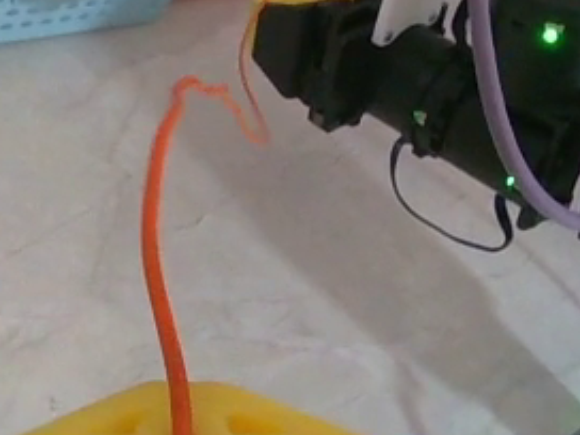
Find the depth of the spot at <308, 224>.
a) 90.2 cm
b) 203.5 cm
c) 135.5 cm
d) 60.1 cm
d
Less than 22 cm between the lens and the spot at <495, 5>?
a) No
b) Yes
a
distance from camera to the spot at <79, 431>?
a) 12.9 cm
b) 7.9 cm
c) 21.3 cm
b
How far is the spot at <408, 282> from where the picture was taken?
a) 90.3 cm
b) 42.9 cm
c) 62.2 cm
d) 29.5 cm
c
